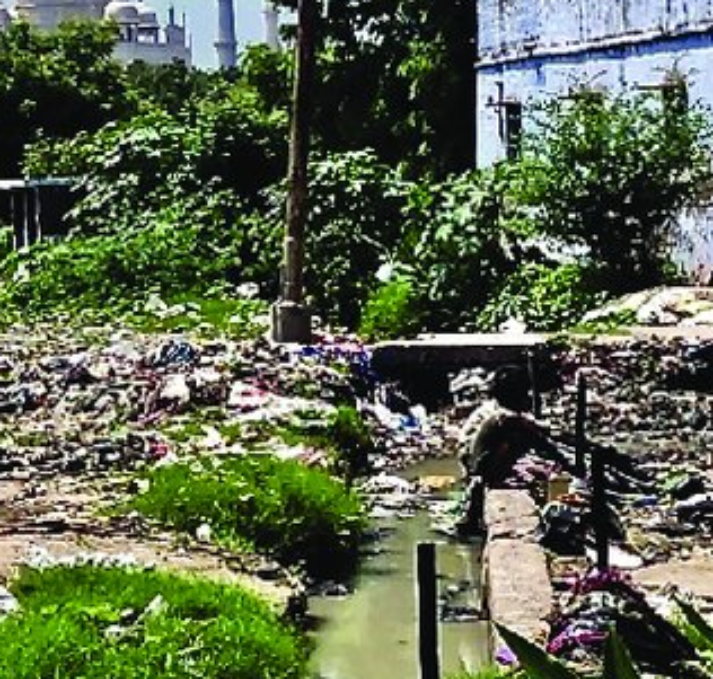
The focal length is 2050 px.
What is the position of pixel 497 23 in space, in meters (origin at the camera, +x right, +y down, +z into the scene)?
(1.86, -4.17, 27.13)

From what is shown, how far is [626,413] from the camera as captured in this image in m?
15.2

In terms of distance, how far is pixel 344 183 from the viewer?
21592mm

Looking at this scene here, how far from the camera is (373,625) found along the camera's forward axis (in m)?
9.56

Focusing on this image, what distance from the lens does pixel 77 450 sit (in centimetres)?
1305

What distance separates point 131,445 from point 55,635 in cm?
596

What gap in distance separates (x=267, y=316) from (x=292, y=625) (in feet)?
35.5

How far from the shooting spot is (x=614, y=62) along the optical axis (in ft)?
76.1

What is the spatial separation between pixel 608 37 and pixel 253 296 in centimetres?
504

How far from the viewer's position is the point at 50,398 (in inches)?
603

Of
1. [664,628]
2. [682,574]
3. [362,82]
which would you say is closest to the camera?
[664,628]

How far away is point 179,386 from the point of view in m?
14.7

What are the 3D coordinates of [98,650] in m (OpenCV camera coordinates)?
(-0.87, 1.05, 6.97)

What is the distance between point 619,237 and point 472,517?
8.92m

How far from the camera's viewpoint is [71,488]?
11901 millimetres

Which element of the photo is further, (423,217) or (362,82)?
(362,82)

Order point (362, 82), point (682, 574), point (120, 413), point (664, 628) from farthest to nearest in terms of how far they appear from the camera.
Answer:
point (362, 82)
point (120, 413)
point (682, 574)
point (664, 628)

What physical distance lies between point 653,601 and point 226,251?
14984 millimetres

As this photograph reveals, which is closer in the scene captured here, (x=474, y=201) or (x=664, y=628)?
(x=664, y=628)

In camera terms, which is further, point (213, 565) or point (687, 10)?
point (687, 10)

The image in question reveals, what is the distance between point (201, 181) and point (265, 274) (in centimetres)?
260

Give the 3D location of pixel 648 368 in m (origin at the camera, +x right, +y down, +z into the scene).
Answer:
(2.23, 0.22, 15.90)

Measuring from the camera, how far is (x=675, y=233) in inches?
840
